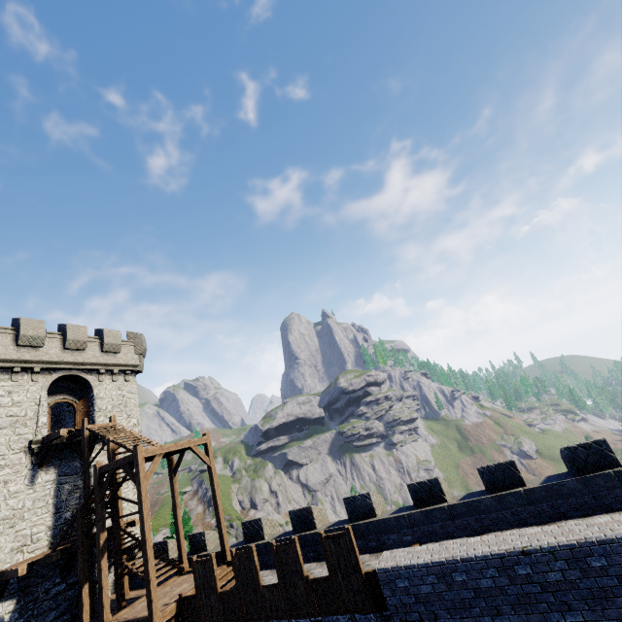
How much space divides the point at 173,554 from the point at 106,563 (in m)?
5.80

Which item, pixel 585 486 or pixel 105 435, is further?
pixel 105 435

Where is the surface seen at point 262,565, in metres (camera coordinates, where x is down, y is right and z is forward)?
(12.02, -2.28, 14.71)

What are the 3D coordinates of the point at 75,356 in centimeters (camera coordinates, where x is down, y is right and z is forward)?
(320, -1670, 2203)

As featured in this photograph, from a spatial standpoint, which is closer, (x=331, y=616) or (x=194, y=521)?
(x=331, y=616)

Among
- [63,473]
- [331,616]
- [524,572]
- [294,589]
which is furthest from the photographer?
[63,473]

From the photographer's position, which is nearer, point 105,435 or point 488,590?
point 488,590

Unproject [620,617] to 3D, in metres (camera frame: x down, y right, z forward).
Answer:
(6.48, 6.54, 6.57)

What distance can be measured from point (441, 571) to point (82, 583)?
52.2 ft

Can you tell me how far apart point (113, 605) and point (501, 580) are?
19.6m

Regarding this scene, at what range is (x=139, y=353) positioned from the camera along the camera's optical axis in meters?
26.2

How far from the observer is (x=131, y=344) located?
26.1m

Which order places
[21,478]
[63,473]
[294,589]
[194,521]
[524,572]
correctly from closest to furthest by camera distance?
1. [524,572]
2. [294,589]
3. [21,478]
4. [63,473]
5. [194,521]

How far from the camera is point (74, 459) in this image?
19812 millimetres

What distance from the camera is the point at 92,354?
2312 cm

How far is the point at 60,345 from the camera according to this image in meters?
21.5

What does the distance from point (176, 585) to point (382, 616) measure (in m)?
10.3

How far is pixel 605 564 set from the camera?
6812mm

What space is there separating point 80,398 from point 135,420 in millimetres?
4107

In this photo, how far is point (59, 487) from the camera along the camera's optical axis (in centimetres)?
1861

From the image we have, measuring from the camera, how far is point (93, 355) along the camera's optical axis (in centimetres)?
2314

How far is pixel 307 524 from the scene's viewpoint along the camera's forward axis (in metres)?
14.4

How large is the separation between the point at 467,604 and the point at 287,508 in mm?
81050
